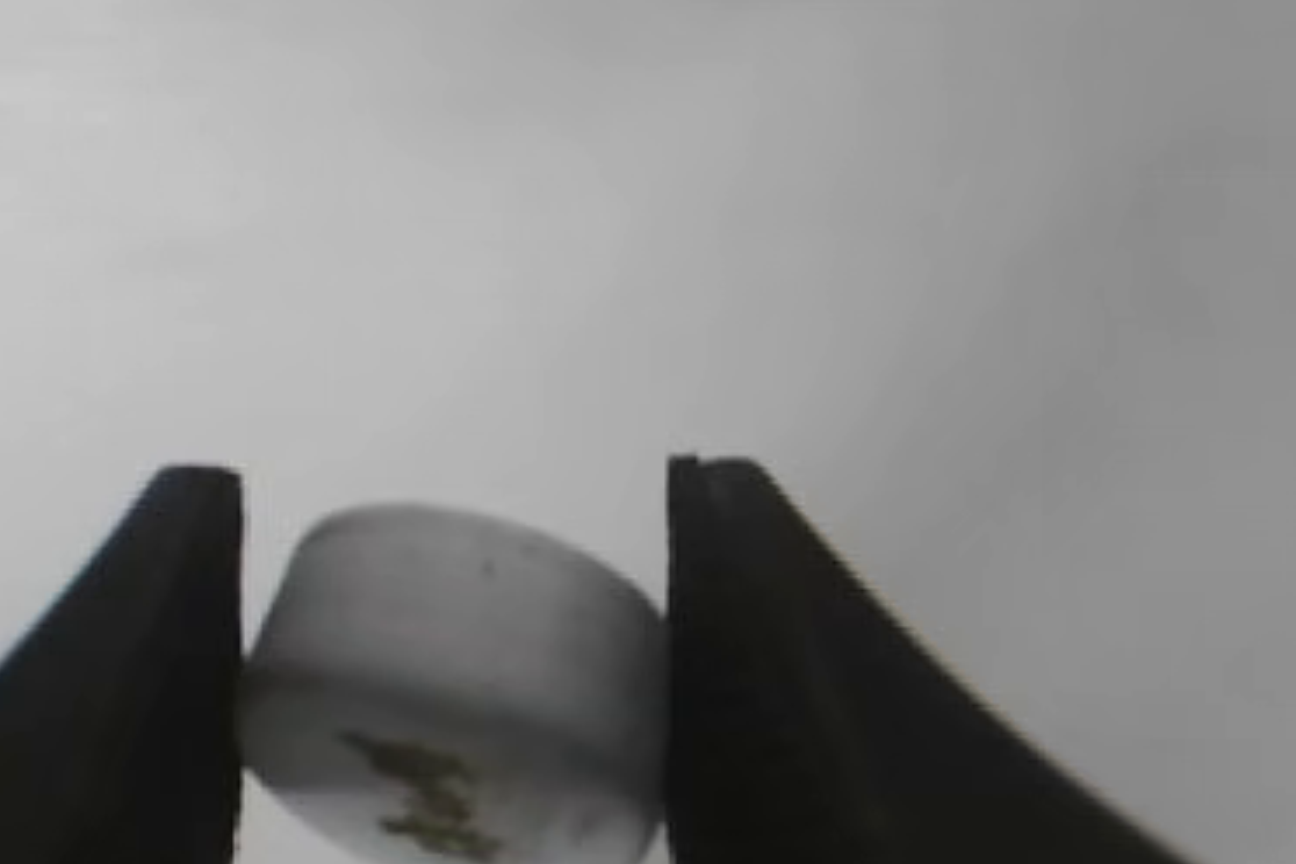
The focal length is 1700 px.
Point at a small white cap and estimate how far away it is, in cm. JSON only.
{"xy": [454, 698], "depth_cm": 10.2}
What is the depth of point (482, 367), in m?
0.261
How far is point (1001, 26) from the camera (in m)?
0.240
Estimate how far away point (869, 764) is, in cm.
8.0
